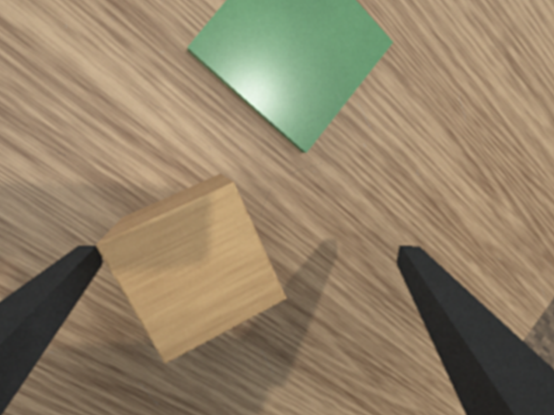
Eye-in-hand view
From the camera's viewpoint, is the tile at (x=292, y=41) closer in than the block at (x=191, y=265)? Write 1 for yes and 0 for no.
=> 0
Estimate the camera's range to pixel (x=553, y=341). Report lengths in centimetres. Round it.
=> 126
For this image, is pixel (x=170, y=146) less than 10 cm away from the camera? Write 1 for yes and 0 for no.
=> 0
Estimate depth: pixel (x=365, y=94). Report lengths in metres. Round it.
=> 0.16
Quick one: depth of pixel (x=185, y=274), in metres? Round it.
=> 0.11
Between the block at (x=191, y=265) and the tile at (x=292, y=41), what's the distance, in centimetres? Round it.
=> 10
